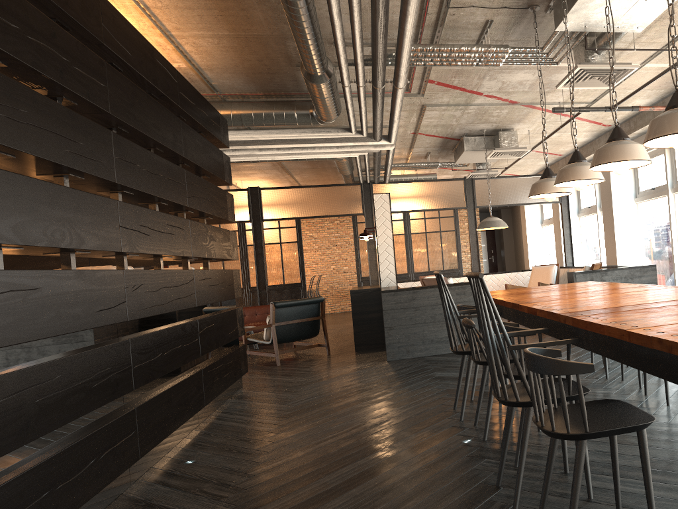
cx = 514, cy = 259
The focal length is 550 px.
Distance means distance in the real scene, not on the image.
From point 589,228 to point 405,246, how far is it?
3.95m

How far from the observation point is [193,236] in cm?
430

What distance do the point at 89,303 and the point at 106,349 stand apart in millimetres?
278

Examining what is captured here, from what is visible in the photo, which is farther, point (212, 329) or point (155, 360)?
point (212, 329)

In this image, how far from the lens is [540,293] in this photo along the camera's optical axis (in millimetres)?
4229

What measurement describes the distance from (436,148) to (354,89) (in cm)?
351

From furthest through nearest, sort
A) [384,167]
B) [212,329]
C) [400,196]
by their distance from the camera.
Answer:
[400,196] → [384,167] → [212,329]

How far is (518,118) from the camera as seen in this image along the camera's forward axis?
8058 millimetres

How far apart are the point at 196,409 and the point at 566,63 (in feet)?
15.4

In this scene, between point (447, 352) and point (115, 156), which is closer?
point (115, 156)

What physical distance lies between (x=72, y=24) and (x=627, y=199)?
798cm

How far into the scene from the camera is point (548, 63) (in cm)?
527

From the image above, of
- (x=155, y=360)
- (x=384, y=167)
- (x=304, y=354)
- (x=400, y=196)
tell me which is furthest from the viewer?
(x=400, y=196)

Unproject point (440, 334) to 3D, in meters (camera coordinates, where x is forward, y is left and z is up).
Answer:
(6.56, 0.87, -0.88)

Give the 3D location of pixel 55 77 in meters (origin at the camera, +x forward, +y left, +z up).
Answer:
(2.54, 2.12, 0.84)

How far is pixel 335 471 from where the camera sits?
3.00m

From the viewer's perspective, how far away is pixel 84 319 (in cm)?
262

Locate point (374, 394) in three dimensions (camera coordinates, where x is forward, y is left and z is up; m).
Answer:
(4.79, 1.21, -1.16)

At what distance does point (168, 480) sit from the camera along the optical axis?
308cm

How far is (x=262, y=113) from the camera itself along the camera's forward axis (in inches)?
234

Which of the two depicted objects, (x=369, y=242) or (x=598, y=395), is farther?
(x=369, y=242)

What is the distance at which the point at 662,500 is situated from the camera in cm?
233

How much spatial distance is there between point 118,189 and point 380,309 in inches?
175
